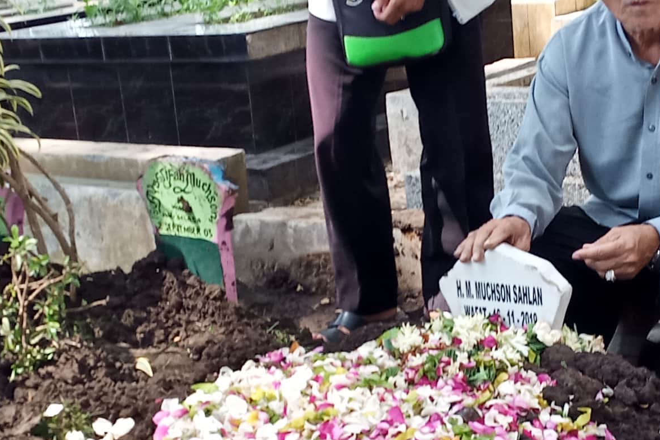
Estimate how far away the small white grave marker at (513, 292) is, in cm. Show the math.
Edges: (440, 278), (567, 309)
True size across the view ≈ 32.5 cm
Size in pixels = √((567 − 440)² + (309 − 278)²) = 131 px
Focal length ≈ 1290 px
Depth = focal length × true size / size in pixels = 1290 × 32.5 / 131 = 320.0 cm
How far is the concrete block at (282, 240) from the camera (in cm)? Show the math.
Edges: (234, 246), (329, 246)
True size across the view ≈ 31.9 cm
Size in pixels = 329 − 234 = 95 px
Depth = focal length × true size / size in pixels = 1290 × 31.9 / 95 = 433.2 cm
